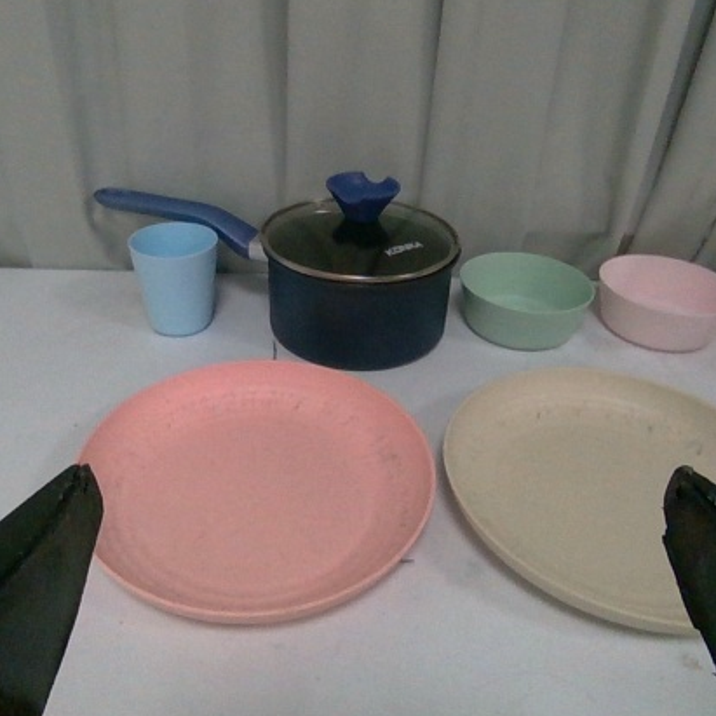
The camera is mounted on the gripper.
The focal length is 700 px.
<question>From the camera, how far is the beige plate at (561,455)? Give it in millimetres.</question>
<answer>486 mm</answer>
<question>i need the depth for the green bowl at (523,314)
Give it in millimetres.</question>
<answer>588 mm</answer>
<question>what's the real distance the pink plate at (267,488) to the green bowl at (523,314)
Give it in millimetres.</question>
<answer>273 mm</answer>
